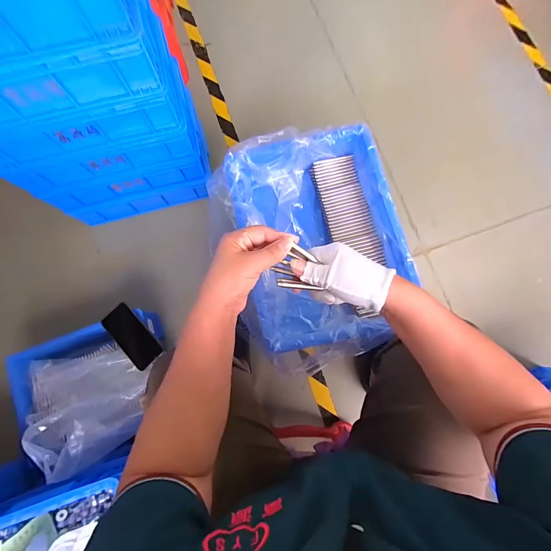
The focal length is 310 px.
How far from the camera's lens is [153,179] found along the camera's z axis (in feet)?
2.61

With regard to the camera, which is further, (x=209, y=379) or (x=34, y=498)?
(x=34, y=498)

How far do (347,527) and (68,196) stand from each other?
0.86m

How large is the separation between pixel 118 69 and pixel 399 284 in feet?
1.73

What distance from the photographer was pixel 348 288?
1.119 feet

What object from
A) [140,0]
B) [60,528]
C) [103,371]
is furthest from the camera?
[103,371]

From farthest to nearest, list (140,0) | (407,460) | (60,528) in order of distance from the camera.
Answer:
(60,528), (140,0), (407,460)

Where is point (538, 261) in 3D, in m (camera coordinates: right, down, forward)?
(0.818, -0.045, 0.955)

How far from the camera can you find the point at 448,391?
351 millimetres

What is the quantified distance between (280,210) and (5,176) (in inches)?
22.63

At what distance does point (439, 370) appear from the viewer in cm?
34.6

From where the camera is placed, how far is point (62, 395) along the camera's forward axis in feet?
2.33

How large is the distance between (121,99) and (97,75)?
5.9cm

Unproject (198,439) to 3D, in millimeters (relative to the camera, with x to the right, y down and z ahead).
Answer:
(-84, 179, 337)

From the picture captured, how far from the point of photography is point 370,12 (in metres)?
1.04

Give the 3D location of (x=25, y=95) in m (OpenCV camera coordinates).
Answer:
(-0.401, -0.287, 0.492)

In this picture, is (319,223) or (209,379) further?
(319,223)

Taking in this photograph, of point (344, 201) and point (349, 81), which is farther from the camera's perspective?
point (349, 81)

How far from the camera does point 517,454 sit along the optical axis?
0.916ft

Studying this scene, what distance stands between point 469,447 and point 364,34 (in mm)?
1203

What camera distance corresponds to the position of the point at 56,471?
0.55 m

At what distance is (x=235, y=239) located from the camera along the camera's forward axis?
13.80 inches

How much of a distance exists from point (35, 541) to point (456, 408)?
67.7 centimetres
